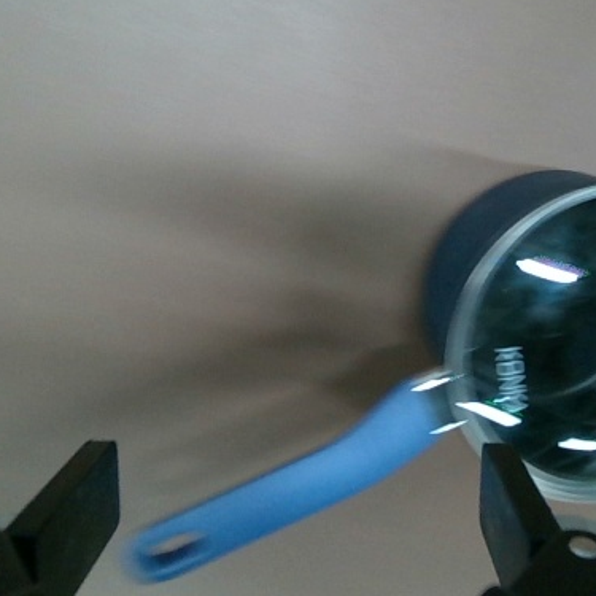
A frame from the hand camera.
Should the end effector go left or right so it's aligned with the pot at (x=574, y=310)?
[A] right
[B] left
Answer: [A] right
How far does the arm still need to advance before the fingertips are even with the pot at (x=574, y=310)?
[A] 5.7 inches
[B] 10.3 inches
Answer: [A] 5.7 inches
